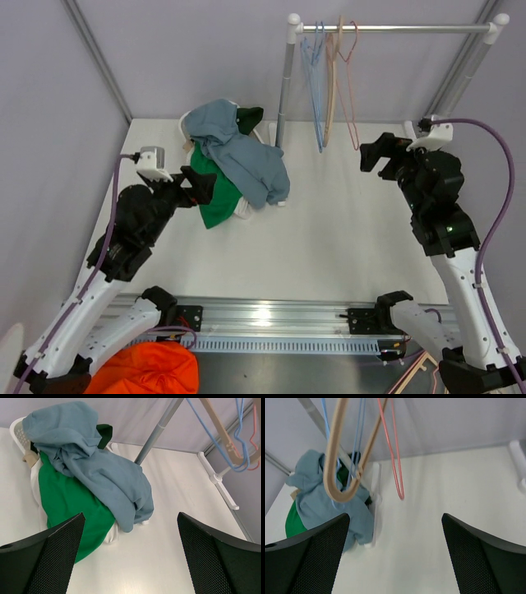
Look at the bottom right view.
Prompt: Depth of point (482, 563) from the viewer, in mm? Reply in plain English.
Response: The z-distance from the camera to point (482, 563) is 81 millimeters.

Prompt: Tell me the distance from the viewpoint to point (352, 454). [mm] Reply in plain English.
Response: The camera is separated from point (352, 454) by 673 millimeters.

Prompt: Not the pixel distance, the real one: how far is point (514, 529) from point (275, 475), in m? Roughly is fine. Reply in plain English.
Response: Straight-line distance, point (514, 529) to point (275, 475): 1.10 meters.

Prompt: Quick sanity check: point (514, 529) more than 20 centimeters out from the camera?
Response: Yep

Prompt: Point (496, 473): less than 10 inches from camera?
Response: Nope

